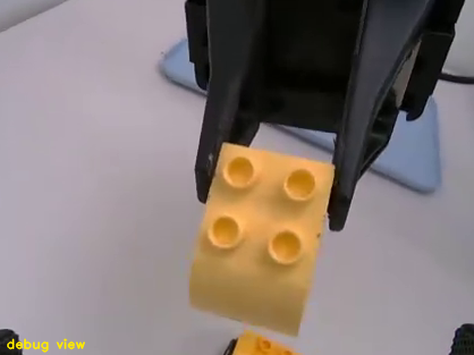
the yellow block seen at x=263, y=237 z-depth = 0.11 m
